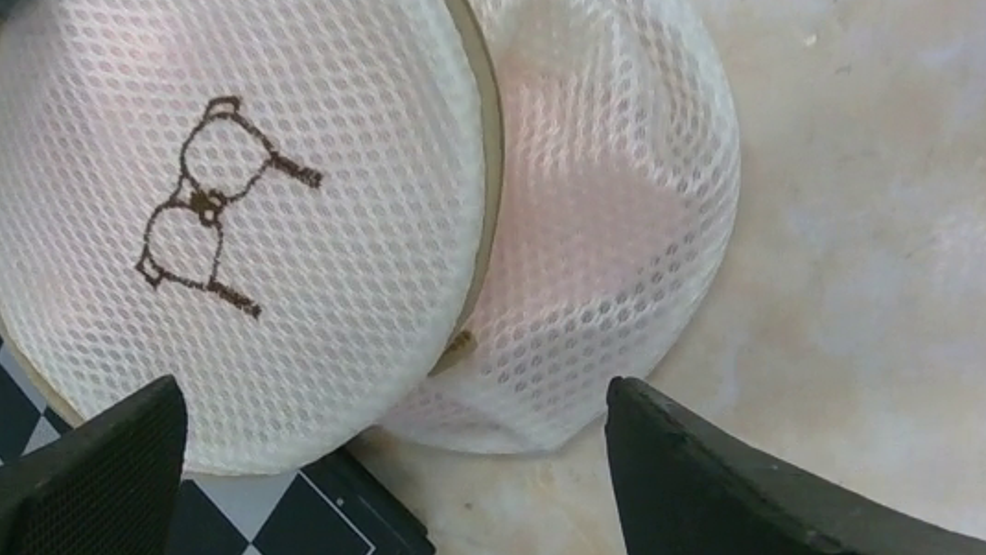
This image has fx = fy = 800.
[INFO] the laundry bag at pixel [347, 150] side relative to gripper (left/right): Left
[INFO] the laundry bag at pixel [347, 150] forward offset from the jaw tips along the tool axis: 72 millimeters
